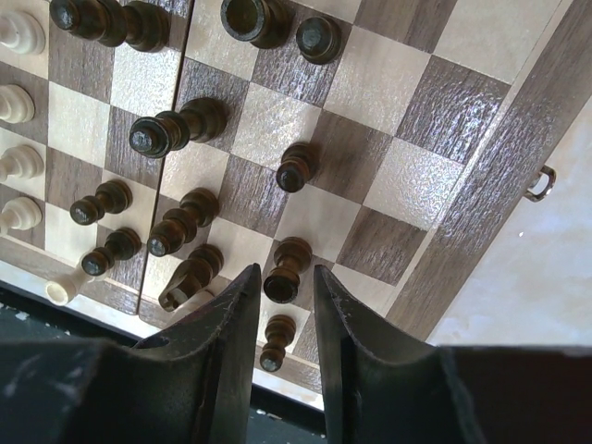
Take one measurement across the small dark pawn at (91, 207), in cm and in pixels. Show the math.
True size ≈ 2.8 cm
Opposite edges: (71, 218), (128, 189)
Size in pixels = √((128 − 71)² + (218 − 189)²) = 64 px
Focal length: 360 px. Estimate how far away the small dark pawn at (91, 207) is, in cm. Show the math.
Depth = focal length × true size / size in pixels = 360 × 2.8 / 64 = 15.7 cm
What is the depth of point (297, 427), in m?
0.250
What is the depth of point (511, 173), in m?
0.137
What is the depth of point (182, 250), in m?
0.178
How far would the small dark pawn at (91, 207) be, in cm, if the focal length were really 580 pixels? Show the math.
Depth = focal length × true size / size in pixels = 580 × 2.8 / 64 = 25.4 cm
